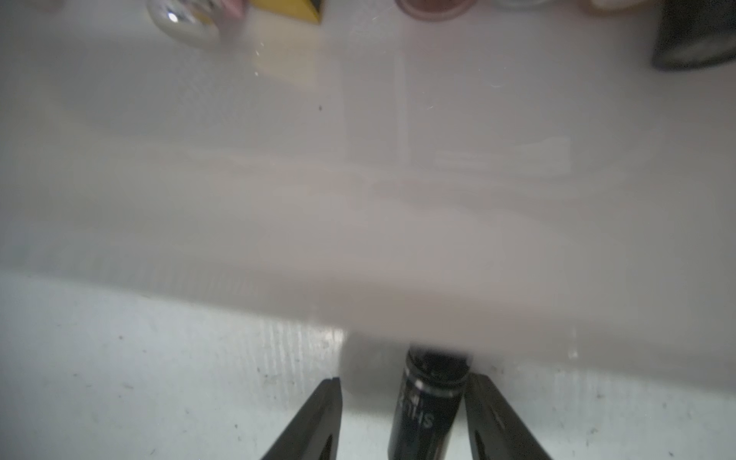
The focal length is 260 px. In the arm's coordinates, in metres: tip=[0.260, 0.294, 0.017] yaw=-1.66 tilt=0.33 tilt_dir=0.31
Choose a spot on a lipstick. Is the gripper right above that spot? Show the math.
Lipstick: pixel (426, 414)
Where the gripper would land: (400, 388)
Gap right in the picture ≈ 0.009 m
Gap up in the picture ≈ -0.001 m
Picture right, in the arm's axes = (cos(yaw), sin(yaw)) = (cos(-1.66), sin(-1.66)) = (-0.089, -0.996)
Picture up, in the arm's axes = (-sin(yaw), cos(yaw)) = (0.996, -0.089)
Move = gap right × picture right + gap up × picture up = 0.009 × (-0.089, -0.996) + (-0.001) × (0.996, -0.089) = (-0.002, -0.009) m
Target = tip + move = (0.260, 0.294) + (-0.002, -0.009) = (0.258, 0.285) m
Length of the move = √((-0.002)² + (-0.009)²) = 0.009 m
Lined up (within 0.02 m)? 0.009 < 0.02, so yes
